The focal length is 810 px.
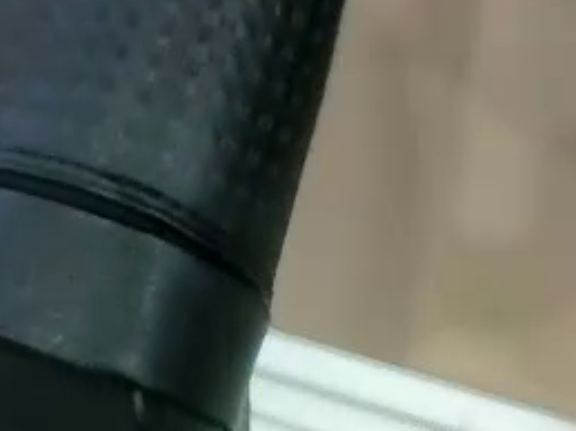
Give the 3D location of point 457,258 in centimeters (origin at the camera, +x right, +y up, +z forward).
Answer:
(5.9, -1.5, 27.7)

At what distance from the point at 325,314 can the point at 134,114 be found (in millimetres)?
197

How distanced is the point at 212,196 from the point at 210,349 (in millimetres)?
22

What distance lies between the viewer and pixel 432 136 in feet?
0.882

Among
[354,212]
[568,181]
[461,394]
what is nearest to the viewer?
[568,181]

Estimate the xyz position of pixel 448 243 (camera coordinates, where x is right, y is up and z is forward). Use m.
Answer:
(0.056, -0.009, 0.277)

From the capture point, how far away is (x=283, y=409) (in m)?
0.483

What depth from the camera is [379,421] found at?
462mm

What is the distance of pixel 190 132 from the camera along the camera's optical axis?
0.115m

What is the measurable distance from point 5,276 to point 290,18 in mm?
60

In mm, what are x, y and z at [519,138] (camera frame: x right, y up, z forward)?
(76, 26, 259)

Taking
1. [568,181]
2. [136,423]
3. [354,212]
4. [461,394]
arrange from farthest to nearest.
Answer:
[461,394] → [354,212] → [568,181] → [136,423]

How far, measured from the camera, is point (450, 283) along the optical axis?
28.0cm

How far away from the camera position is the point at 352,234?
0.288m

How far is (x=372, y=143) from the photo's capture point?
0.277m

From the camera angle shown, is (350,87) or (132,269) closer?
(132,269)

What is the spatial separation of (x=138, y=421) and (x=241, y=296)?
0.082ft

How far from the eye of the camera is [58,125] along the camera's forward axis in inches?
4.40

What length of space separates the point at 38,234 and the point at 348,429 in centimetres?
39.2

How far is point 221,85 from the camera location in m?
0.119

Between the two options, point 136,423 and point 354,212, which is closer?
point 136,423

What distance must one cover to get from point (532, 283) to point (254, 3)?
0.180 m

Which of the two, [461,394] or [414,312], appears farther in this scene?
[461,394]
